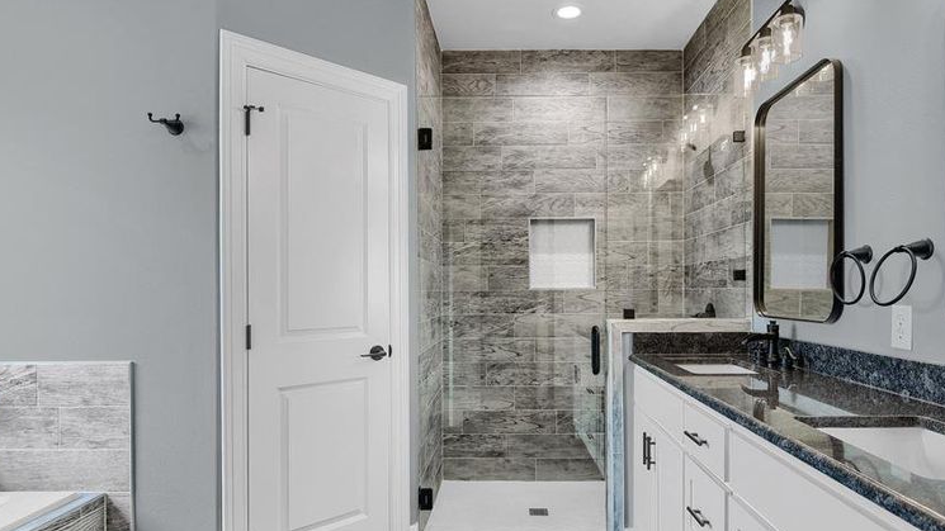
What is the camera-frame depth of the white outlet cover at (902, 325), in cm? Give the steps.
Edges: (901, 304), (901, 350)
Real size across the view ~ 13.3 cm
Apparent size = 350 - 304 = 46 px
Focal length ~ 540 px
Depth = focal length * real size / apparent size = 540 * 13.3 / 46 = 156.1 cm
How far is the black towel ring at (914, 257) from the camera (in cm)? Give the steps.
Edges: (923, 238), (879, 306)
Real size across the view ~ 22.2 cm
Apparent size = sqrt((923 - 879)**2 + (306 - 238)**2) = 81 px
Depth = focal length * real size / apparent size = 540 * 22.2 / 81 = 148.0 cm
